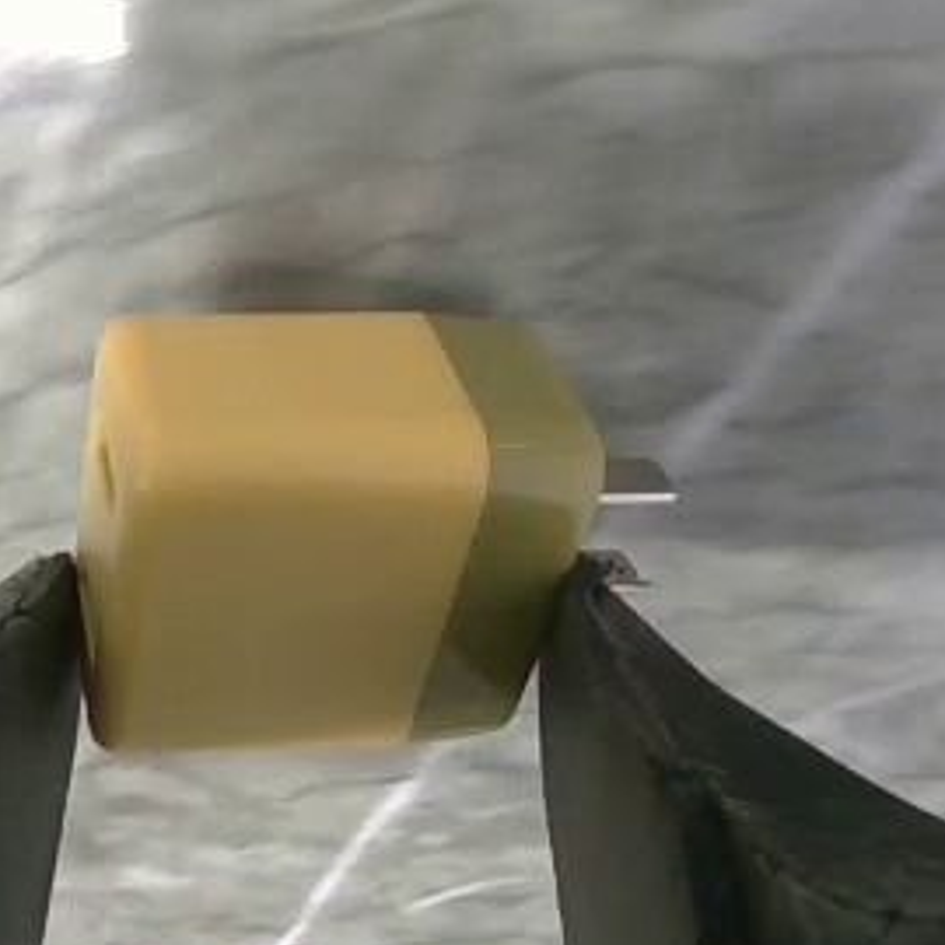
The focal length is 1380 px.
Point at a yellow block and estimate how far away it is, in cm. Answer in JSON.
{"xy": [334, 505], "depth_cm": 12.4}
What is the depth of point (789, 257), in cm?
14.0
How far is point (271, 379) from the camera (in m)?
0.128
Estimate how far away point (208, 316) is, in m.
0.135
